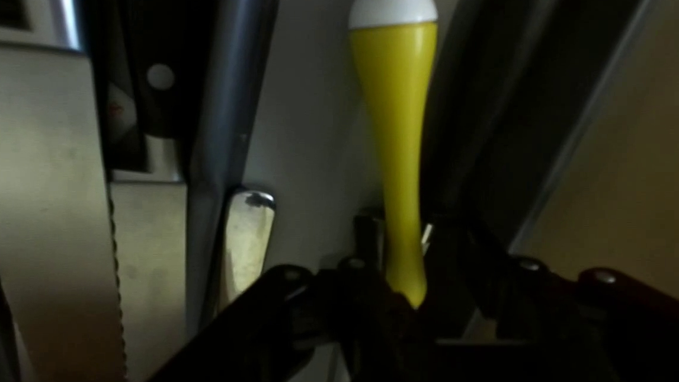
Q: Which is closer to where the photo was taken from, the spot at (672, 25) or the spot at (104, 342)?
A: the spot at (672, 25)
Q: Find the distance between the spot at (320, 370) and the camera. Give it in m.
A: 0.212 m
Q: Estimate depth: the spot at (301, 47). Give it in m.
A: 0.148 m
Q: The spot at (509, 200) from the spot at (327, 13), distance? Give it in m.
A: 0.094 m
